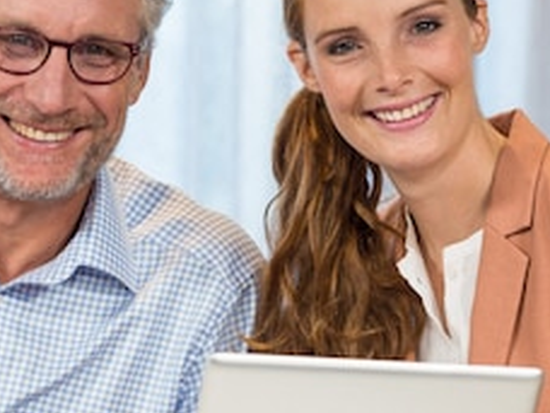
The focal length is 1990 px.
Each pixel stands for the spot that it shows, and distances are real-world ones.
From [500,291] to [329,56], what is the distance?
0.97 ft

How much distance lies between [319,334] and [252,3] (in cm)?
198

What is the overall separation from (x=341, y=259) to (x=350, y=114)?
0.16 meters

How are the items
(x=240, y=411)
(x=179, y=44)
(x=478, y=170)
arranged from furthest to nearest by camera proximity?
(x=179, y=44), (x=478, y=170), (x=240, y=411)

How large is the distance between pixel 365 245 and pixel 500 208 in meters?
0.19

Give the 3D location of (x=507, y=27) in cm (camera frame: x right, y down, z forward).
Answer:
(46, -35, 398)

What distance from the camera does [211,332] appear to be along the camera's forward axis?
82.5 inches

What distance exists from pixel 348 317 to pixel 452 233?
0.14 metres

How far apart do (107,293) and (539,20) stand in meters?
2.03

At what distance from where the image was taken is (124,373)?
2.06 meters

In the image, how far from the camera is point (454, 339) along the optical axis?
2010mm

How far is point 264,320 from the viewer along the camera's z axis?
2107 mm

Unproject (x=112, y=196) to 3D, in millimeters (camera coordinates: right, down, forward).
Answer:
(-176, -10, 2159)

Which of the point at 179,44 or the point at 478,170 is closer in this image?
the point at 478,170

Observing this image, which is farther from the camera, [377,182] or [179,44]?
[179,44]

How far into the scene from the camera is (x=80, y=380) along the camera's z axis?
2.05 m

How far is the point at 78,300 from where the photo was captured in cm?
209

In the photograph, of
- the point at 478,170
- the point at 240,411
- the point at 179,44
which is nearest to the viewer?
the point at 240,411

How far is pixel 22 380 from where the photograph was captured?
2045mm

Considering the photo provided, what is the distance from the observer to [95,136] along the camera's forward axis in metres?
2.09

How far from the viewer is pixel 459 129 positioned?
1981 mm

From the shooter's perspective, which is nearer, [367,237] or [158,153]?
[367,237]

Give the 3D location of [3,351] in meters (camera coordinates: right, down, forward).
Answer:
(-0.28, 0.15, 2.05)
